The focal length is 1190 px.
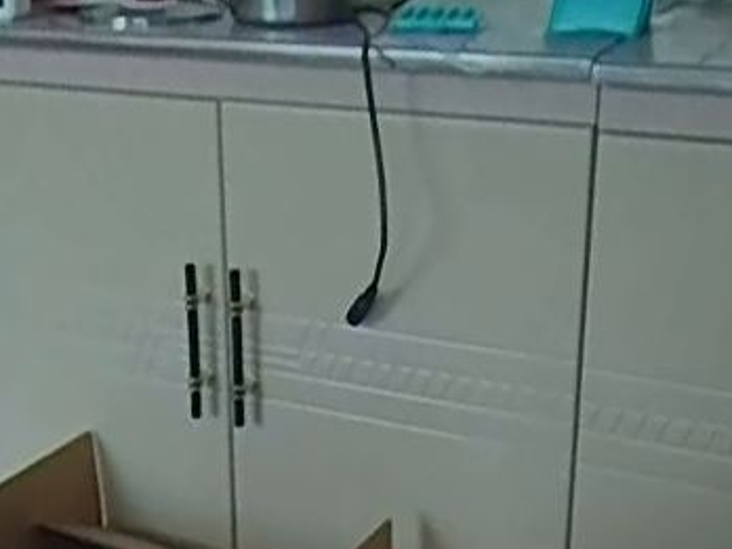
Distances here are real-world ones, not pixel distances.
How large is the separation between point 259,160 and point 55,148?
0.836ft

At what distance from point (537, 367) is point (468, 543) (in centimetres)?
22.1

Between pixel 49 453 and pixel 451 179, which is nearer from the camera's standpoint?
pixel 451 179

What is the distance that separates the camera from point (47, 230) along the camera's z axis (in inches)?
50.87

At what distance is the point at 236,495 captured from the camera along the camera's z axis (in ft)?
4.308

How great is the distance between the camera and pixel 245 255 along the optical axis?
120.4 cm

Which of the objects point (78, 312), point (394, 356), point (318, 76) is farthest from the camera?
point (78, 312)

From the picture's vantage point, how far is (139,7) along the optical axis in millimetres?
1264

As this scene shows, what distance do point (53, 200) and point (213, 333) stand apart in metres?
0.230

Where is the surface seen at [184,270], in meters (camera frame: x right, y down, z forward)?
(-0.189, -0.004, 1.227)

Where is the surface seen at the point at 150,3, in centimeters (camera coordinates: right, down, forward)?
(-23.2, -29.2, 126.7)

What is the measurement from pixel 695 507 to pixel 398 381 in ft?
0.990

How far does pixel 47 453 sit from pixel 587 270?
0.667 m

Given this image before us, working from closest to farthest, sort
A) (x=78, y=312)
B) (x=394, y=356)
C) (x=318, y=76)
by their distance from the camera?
(x=318, y=76), (x=394, y=356), (x=78, y=312)

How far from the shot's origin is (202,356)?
1259 mm

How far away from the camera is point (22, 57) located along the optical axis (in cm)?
124.6

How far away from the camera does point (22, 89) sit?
4.133 ft

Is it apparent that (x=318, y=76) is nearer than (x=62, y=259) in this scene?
Yes

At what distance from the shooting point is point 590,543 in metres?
1.144

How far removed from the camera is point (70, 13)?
131.2 centimetres

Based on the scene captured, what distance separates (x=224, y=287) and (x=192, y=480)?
245mm

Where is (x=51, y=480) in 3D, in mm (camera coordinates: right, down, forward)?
(-369, 242, 1378)

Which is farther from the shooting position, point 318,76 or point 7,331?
point 7,331
